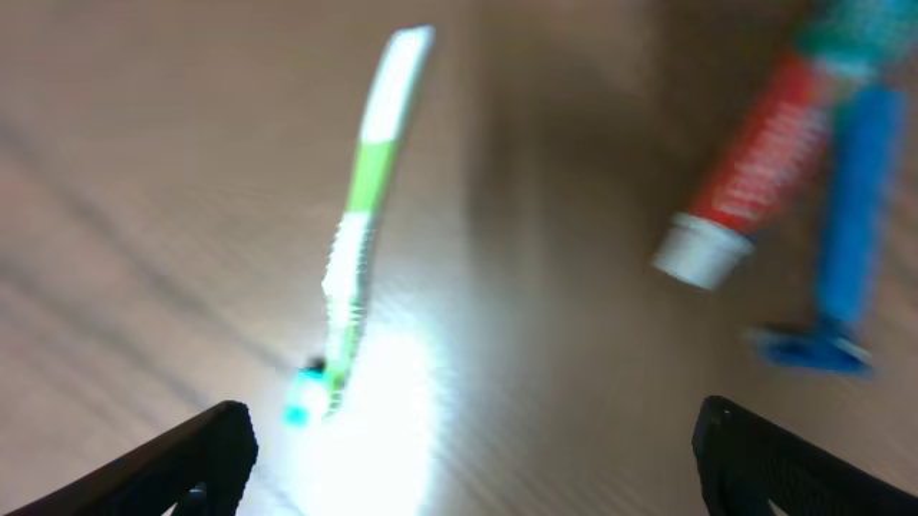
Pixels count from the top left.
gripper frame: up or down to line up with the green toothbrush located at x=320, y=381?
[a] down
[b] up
[a] down
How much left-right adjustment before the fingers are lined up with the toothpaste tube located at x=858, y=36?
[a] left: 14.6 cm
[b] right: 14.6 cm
[b] right: 14.6 cm
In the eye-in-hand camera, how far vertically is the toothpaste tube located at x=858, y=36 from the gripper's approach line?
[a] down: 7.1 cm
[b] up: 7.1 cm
[b] up: 7.1 cm
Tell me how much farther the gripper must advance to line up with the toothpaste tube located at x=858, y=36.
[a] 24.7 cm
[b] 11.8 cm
[b] 11.8 cm
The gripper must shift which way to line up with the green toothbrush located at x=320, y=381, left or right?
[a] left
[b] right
[a] left
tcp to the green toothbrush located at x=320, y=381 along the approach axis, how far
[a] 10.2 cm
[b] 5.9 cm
[a] 10.2 cm
